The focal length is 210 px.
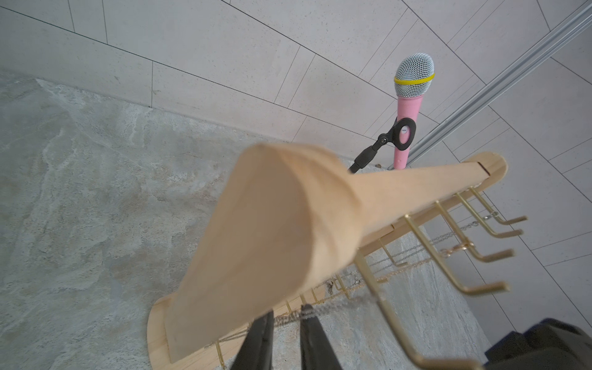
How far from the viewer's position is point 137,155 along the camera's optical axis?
1.040ft

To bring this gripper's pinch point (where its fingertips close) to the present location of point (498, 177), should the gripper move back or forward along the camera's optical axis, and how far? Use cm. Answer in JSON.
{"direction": "forward", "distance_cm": 6.3}

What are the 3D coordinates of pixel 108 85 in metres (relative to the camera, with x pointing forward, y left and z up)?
(0.354, 0.308, 0.174)

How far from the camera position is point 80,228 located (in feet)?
0.783

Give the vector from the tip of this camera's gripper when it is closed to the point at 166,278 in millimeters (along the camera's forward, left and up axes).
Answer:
(159, 149, -46)

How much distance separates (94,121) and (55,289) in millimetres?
229

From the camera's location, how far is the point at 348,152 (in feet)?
2.149

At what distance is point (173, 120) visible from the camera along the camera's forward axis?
38.4 centimetres

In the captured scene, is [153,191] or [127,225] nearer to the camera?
[127,225]

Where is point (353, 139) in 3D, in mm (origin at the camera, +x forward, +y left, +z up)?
(613, -196, 151)

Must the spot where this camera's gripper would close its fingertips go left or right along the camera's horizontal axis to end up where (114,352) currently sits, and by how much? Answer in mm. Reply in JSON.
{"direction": "left", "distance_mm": 170}

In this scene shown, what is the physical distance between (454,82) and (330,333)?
0.628m

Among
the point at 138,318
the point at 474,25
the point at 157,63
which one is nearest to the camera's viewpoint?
the point at 138,318

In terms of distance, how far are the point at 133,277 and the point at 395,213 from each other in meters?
0.287

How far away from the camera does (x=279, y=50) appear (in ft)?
1.245

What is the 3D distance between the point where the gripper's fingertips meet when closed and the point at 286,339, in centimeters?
23.3

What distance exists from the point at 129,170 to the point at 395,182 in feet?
1.153

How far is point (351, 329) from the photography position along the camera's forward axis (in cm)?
34.0

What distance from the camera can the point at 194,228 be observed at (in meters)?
0.302

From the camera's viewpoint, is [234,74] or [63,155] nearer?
[63,155]

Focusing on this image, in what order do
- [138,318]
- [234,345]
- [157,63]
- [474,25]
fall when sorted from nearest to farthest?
[138,318] < [234,345] < [157,63] < [474,25]

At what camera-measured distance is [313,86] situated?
45.0cm

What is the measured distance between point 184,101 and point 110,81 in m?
0.114

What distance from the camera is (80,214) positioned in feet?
0.807

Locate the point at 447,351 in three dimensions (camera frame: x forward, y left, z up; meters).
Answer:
(0.416, -0.325, -0.298)

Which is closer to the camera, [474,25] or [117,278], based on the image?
[117,278]
